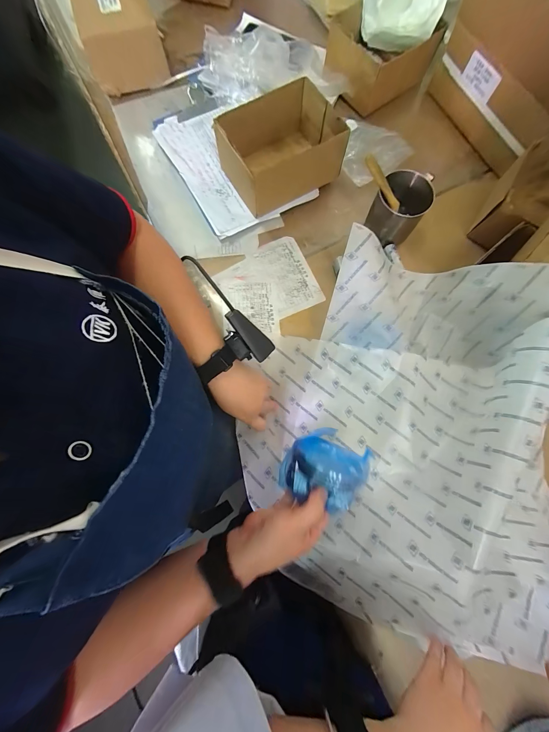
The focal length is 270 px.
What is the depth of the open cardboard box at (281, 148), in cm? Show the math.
Opposite edges: (226, 177), (344, 120)
True size ≈ 24.5 cm
Size in pixels = √((344 − 226)² + (177 − 120)²) = 131 px
Distance from the camera = focal length × true size ÷ size in pixels = 270 × 24.5 ÷ 131 = 50.5 cm
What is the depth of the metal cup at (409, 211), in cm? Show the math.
Opposite edges: (424, 174), (382, 247)
True size ≈ 15.0 cm
Size in pixels = √((424 − 382)² + (247 − 174)²) = 84 px
Distance from the camera = focal length × true size ÷ size in pixels = 270 × 15.0 ÷ 84 = 48.2 cm
